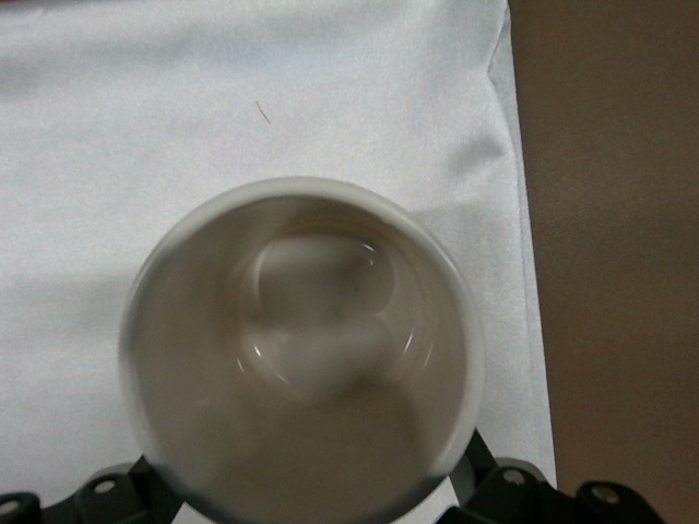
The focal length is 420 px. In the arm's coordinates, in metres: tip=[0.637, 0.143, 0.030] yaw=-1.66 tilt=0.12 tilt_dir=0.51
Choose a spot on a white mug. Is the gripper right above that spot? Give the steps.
White mug: pixel (301, 357)
Where the gripper would land: (324, 417)
Error right in the image ≈ -0.011 m
Error up in the image ≈ 0.020 m
Image right, in the arm's axes = (cos(yaw), sin(yaw)) = (cos(-1.66), sin(-1.66)) = (-0.089, -0.996)
Image up, in the arm's axes = (-sin(yaw), cos(yaw)) = (0.996, -0.089)
Move = error right × image right + error up × image up = -0.011 × (-0.089, -0.996) + 0.020 × (0.996, -0.089) = (0.021, 0.009) m
New position = tip + move = (0.637, 0.143) + (0.021, 0.009) = (0.658, 0.152) m
Length of the move = √(0.021² + 0.009²) = 0.023 m
Lined up (within 0.02 m)? 0.023 ≥ 0.02, so no
